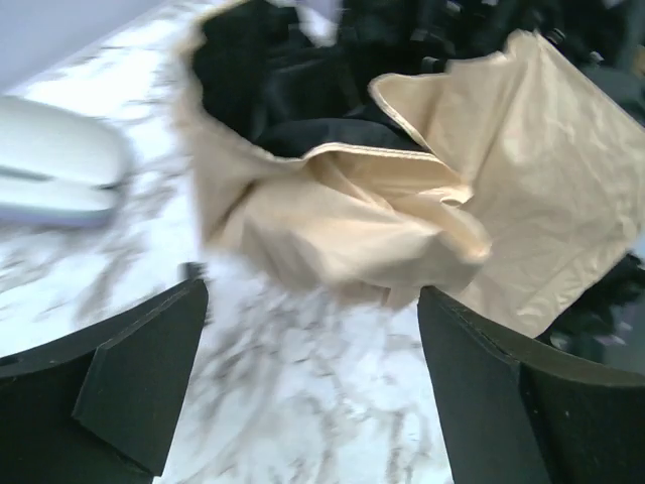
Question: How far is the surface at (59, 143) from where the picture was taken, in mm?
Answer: 439

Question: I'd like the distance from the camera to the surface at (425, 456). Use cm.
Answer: 44.0

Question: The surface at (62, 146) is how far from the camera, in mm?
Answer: 441

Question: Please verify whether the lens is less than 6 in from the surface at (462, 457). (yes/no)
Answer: yes

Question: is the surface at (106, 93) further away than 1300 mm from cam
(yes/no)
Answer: no

